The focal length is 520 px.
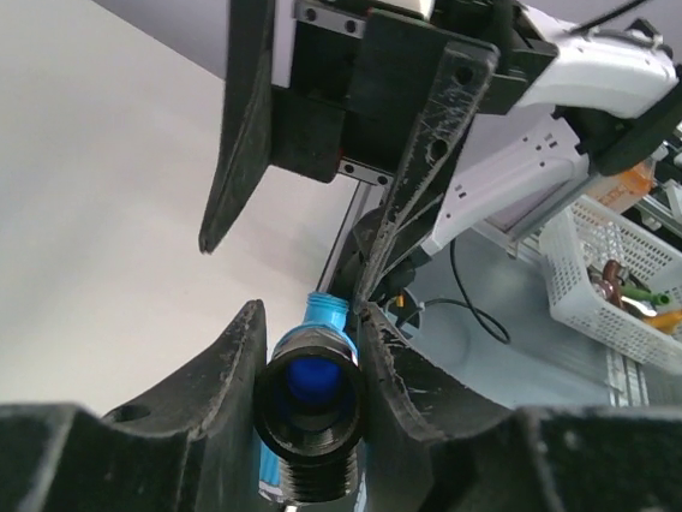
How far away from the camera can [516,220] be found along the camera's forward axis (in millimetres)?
927

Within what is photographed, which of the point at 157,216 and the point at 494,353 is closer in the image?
the point at 157,216

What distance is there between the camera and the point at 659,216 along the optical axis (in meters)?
1.279

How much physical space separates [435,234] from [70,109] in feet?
1.583

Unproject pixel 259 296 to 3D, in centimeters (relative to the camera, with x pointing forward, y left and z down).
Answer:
(62.5, 9.9, 4.9)

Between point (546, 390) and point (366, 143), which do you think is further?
point (546, 390)

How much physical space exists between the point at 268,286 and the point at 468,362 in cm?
30.4

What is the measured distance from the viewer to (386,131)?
0.267m

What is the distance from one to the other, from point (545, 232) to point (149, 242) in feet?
2.290

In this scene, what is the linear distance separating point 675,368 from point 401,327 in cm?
53.8

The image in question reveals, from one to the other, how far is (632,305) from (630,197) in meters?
0.249

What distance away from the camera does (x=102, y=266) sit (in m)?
0.548

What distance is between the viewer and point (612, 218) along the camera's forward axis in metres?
0.976

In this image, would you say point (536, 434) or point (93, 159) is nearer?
point (536, 434)

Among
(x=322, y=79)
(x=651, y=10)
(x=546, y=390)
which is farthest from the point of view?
(x=546, y=390)

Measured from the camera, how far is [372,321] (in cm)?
12.4

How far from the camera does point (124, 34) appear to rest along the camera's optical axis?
766mm

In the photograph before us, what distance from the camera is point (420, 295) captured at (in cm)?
75.5

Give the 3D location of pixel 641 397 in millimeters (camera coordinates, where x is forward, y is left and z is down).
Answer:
(871, -497, 234)

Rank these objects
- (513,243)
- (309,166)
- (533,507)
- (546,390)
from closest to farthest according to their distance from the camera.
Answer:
1. (533,507)
2. (309,166)
3. (546,390)
4. (513,243)

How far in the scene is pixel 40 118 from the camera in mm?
612

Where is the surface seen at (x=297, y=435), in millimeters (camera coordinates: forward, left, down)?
(121, 10, 42)

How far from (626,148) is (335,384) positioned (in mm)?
495
